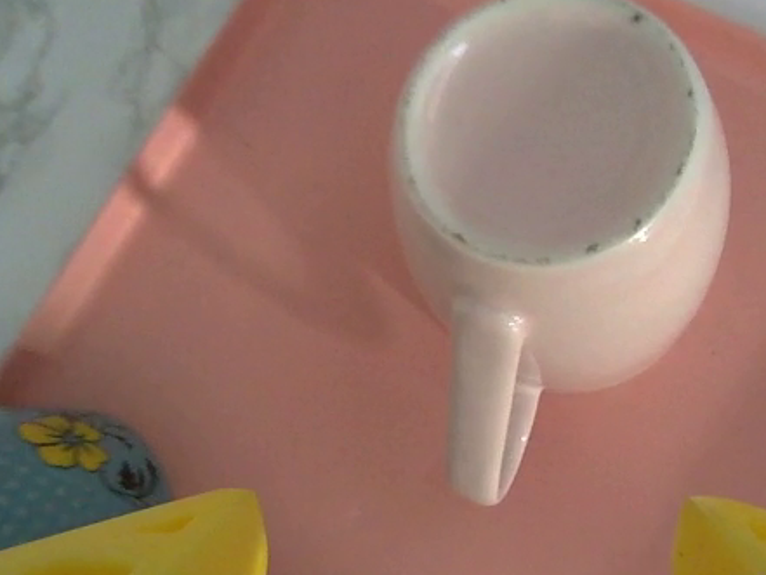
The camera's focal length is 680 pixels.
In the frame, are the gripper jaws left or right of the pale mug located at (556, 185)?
left
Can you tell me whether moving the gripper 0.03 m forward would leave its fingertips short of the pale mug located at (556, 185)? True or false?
True.
